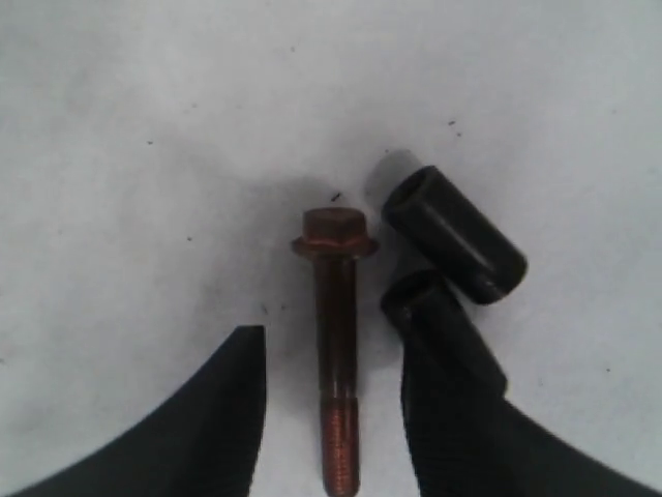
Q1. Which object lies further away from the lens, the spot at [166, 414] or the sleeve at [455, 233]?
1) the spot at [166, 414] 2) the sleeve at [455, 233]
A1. 2)

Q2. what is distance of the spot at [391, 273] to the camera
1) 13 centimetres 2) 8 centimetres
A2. 1)

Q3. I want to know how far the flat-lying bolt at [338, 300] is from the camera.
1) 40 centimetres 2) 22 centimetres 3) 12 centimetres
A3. 3)

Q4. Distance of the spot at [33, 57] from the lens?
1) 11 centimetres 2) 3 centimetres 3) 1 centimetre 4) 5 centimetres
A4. 1)

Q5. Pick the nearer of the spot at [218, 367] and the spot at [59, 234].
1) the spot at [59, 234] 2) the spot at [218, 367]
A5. 2)

